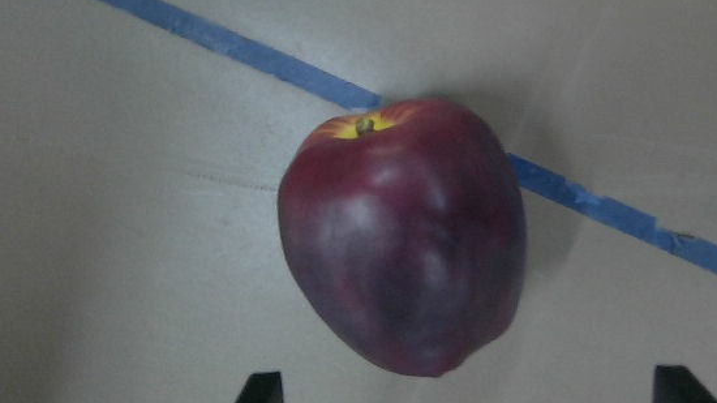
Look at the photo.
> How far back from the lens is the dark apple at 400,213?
16.0 cm
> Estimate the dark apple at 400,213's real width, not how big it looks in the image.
7.0 cm
